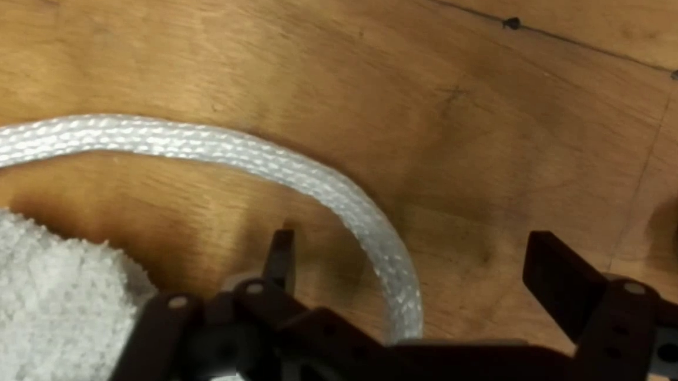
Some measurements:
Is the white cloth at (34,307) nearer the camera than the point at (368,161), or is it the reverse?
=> The white cloth at (34,307).
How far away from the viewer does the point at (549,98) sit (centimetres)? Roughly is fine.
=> 17 centimetres.
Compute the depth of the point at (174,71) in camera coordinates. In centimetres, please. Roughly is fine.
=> 16 centimetres.
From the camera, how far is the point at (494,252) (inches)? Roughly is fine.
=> 7 inches.
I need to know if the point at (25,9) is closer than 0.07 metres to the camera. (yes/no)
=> No.
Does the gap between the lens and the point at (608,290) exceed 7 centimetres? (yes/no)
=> Yes.
